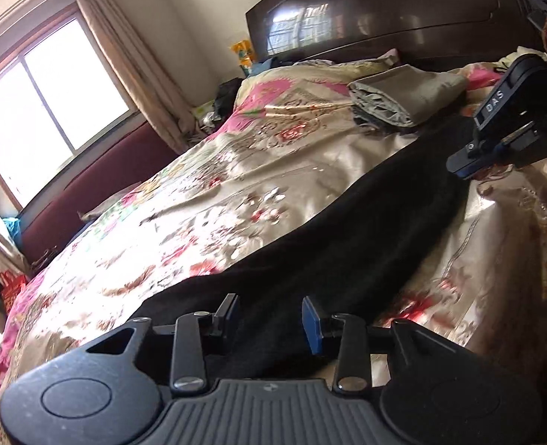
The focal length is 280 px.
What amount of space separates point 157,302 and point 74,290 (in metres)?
0.489

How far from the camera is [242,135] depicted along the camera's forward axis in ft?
3.083

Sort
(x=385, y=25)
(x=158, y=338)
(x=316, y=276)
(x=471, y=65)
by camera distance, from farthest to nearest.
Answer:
1. (x=385, y=25)
2. (x=471, y=65)
3. (x=316, y=276)
4. (x=158, y=338)

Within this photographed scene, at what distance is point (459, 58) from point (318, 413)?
37.81 inches

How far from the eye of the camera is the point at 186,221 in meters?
0.600

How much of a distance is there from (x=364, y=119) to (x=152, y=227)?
56.9 centimetres

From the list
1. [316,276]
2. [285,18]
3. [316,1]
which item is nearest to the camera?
[316,276]

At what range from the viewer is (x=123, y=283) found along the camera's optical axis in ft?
1.656

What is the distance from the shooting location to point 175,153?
6.918ft

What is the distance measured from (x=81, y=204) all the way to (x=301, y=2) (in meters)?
2.037

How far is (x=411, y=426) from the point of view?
0.040 m

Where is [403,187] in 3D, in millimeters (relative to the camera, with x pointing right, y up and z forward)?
(166, 47, 327)

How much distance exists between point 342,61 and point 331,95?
1.359ft

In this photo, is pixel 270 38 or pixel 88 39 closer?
pixel 270 38

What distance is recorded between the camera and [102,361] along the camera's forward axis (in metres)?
0.058

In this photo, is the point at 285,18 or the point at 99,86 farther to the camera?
the point at 99,86

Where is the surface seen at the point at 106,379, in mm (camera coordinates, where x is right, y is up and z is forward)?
(-42, -39, 52)

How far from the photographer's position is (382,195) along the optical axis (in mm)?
329

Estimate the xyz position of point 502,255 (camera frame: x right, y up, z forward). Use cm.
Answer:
(19.4, -2.5, 17.6)

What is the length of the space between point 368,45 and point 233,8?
1105mm

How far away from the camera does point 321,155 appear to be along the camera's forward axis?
1.874 ft

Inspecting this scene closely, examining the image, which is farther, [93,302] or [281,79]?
[281,79]

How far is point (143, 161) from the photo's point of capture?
201.1 cm
